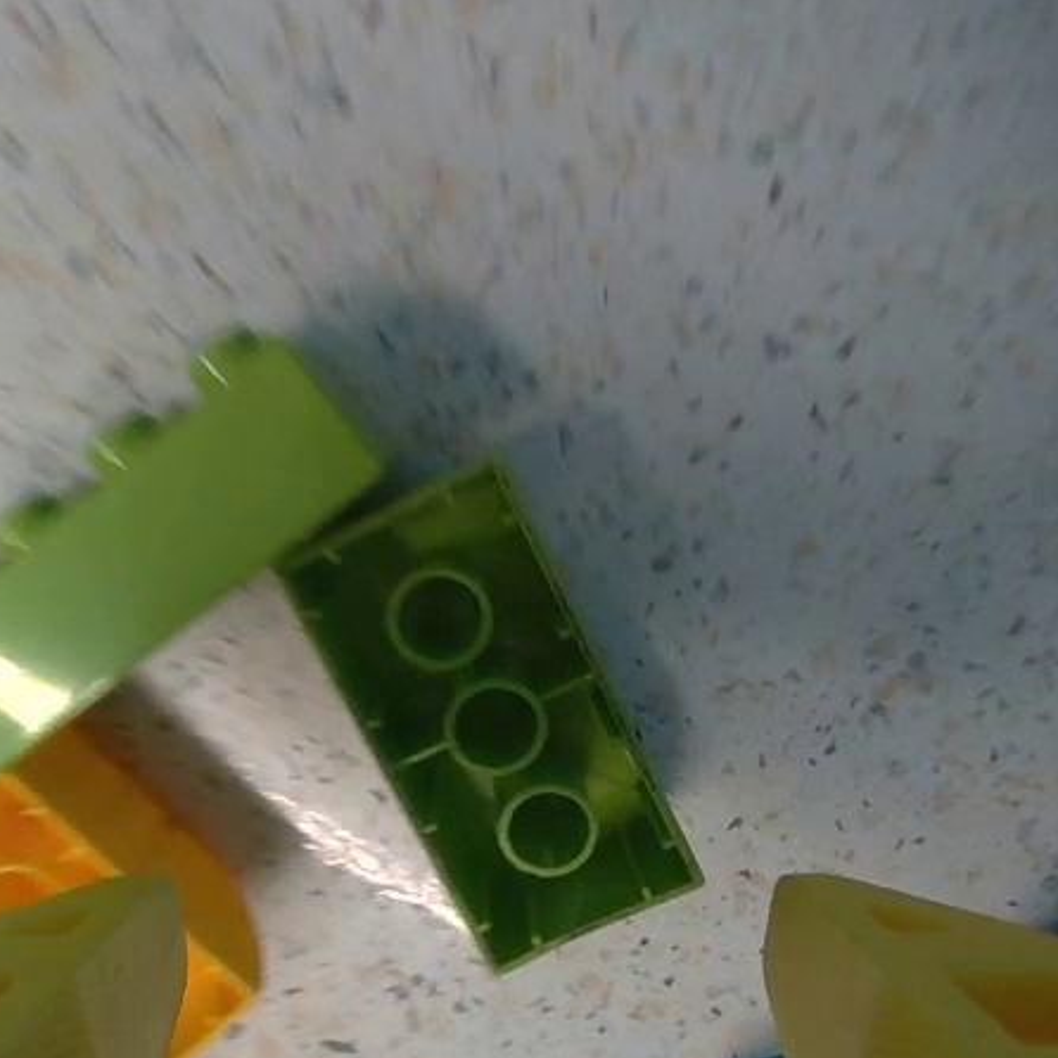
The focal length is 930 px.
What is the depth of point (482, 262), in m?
0.130
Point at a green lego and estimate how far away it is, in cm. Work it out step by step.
Position in the image: (432, 606)
Edge pixels: (386, 510), (590, 928)
Apparent size = √((590 − 386)² + (928 − 510)²) = 465 px
Actual size ≈ 6.2 cm
Distance = focal length × actual size / apparent size = 930 × 6.2 / 465 = 12.4 cm
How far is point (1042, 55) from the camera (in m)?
0.125
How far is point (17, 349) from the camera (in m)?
0.132
